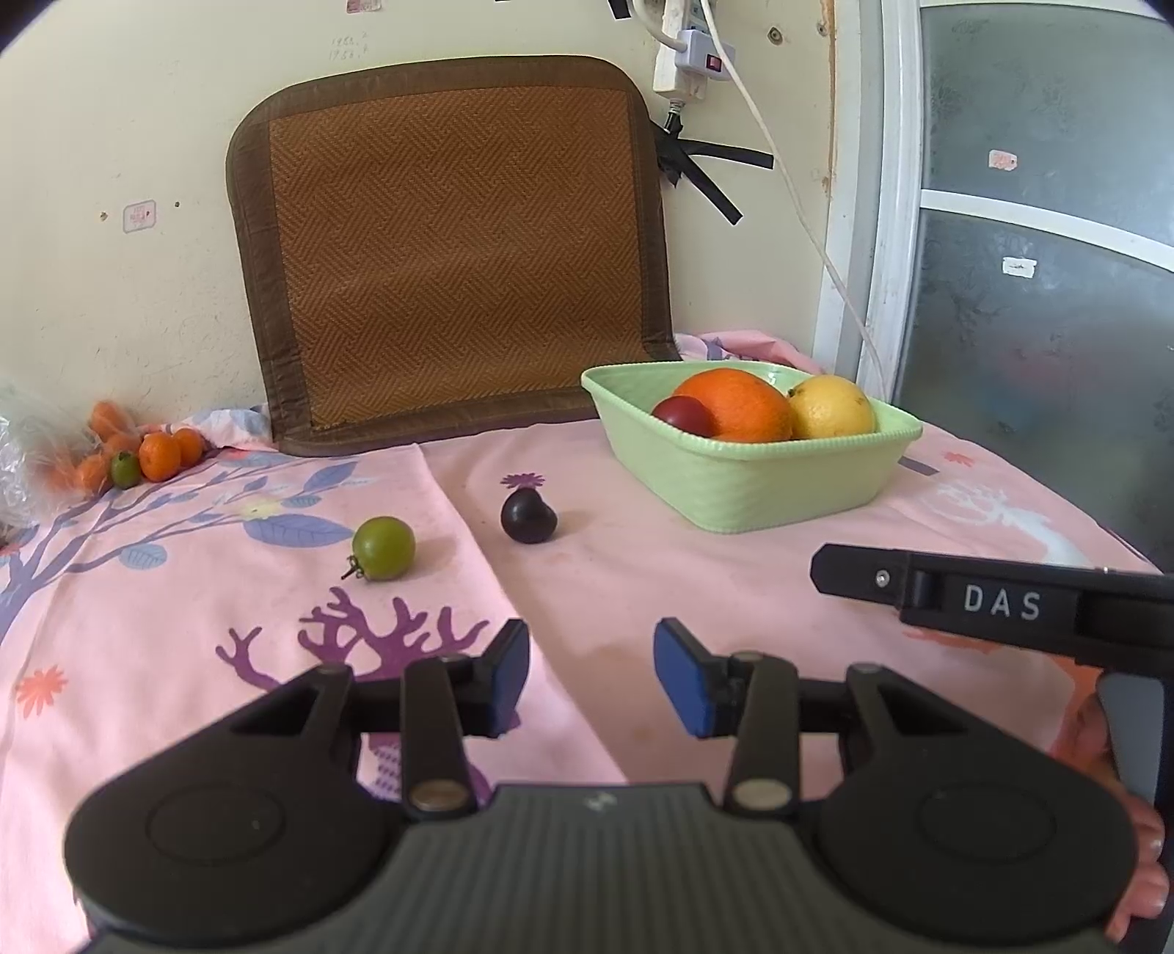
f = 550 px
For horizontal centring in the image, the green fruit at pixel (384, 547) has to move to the right.
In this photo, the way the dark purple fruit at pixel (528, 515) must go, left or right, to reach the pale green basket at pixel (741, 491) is right.
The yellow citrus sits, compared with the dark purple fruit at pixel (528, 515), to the right in the photo.
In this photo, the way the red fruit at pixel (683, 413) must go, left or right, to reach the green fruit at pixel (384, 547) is left.
